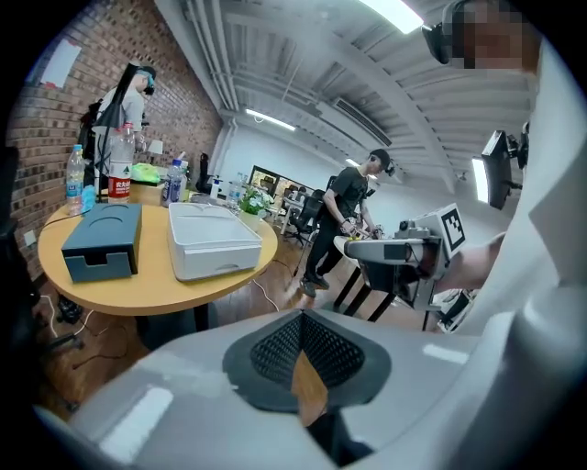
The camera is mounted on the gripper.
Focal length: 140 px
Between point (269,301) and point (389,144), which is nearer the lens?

Point (269,301)

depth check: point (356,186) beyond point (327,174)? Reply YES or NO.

NO

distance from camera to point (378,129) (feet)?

6.7 feet

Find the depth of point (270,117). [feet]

8.1 feet

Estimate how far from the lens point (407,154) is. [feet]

8.3 feet

